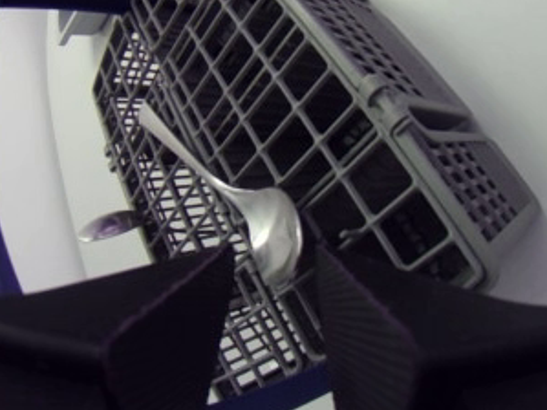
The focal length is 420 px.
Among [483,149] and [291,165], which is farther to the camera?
[483,149]

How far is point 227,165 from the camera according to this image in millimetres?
158

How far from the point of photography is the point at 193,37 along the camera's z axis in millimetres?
167

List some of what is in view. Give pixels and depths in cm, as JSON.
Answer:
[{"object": "spoon", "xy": [269, 227], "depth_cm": 12.8}]

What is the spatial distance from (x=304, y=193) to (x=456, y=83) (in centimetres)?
12.8

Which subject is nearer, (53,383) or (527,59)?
(53,383)

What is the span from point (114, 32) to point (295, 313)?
0.636ft

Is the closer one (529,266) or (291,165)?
(291,165)

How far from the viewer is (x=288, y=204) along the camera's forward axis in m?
0.126

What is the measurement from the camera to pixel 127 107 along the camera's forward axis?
8.46 inches

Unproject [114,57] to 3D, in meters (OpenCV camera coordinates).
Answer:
(-0.096, -0.085, 0.223)

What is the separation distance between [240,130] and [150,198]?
0.245ft

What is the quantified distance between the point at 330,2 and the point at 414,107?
0.069m

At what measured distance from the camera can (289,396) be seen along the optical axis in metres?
0.117

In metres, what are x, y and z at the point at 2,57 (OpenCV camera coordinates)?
(-0.576, -0.288, 0.699)

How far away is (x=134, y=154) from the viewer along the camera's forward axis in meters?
0.211

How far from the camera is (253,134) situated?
14.6cm

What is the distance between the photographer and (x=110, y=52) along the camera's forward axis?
231 mm
